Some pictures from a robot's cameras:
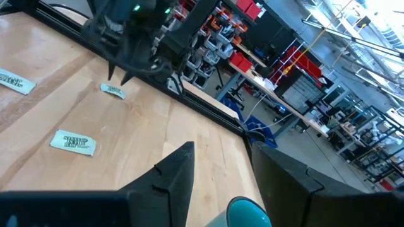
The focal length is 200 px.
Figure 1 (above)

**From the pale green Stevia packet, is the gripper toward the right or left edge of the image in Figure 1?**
right

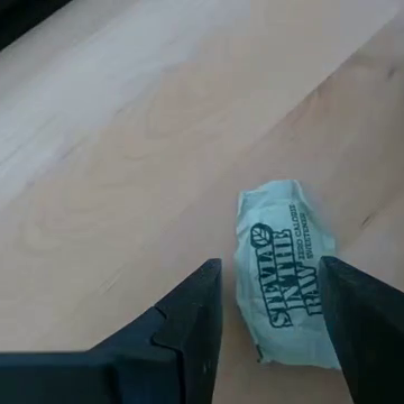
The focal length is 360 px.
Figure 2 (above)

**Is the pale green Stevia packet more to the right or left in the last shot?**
right

